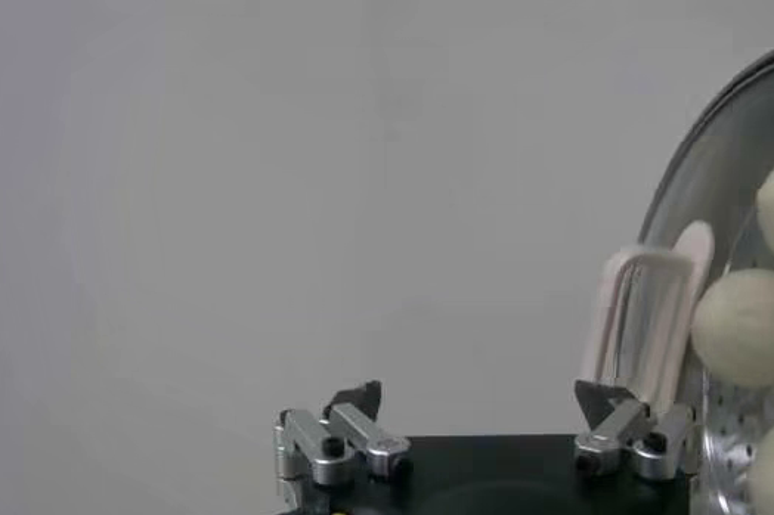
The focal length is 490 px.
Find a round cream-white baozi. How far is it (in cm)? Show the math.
Location: (749, 325)
Endpoints: (748, 270), (748, 387)
Size in the image = 387 - 270 = 117 px
Physical size ≈ 7.4 cm
Depth = focal length · physical size / size in the image = 490 · 7.4 / 117 = 31.0 cm
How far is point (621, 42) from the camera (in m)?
0.54
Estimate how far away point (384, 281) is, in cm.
56.7
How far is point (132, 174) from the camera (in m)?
0.56
